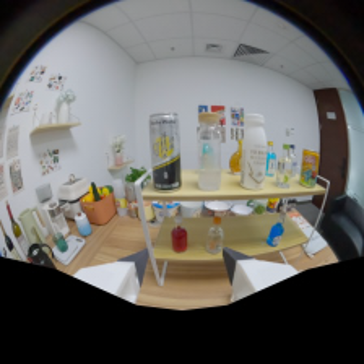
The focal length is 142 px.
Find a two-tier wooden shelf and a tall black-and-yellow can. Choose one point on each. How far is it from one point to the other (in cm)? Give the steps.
Two-tier wooden shelf: at (244, 194), depth ≈ 24.4 cm
Tall black-and-yellow can: at (164, 151), depth ≈ 23.8 cm
Gap across the image ≈ 16.2 cm
Depth gap = 24.4 − 23.8 = 0.6 cm
Straight-line distance = √(gap across the image² + depth gap²) = √(16.2² + 0.6²) = 16.2 cm
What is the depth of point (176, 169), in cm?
25.6
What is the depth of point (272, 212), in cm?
72.2
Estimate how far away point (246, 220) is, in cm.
44.7
